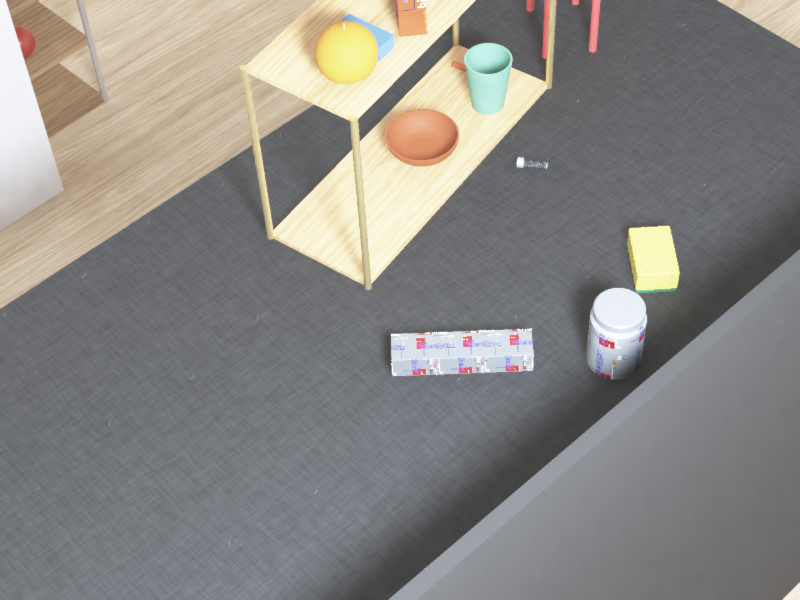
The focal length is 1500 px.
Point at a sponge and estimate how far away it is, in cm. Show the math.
Pixel: (652, 259)
Edge pixels: (647, 227), (658, 291)
Span in pixels = √((658 - 647)² + (291 - 227)²) = 65 px
Actual span ≈ 9.4 cm
Depth = focal length · actual span / span in pixels = 1500 · 9.4 / 65 = 216.9 cm
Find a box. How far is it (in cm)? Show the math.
Pixel: (462, 352)
Edge pixels: (391, 355), (532, 349)
Span in pixels = √((532 - 391)² + (355 - 349)²) = 141 px
Actual span ≈ 18.5 cm
Depth = focal length · actual span / span in pixels = 1500 · 18.5 / 141 = 196.8 cm
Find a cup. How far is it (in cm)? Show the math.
Pixel: (488, 76)
Edge pixels: (488, 43), (488, 114)
Span in pixels = 114 - 43 = 71 px
Actual span ≈ 10.7 cm
Depth = focal length · actual span / span in pixels = 1500 · 10.7 / 71 = 226.1 cm
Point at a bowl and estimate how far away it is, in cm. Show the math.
Pixel: (422, 137)
Edge pixels: (385, 138), (458, 138)
Span in pixels = 458 - 385 = 73 px
Actual span ≈ 10.9 cm
Depth = focal length · actual span / span in pixels = 1500 · 10.9 / 73 = 224.0 cm
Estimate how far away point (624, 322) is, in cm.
189.3
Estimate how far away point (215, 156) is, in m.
3.590
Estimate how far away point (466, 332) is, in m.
1.990
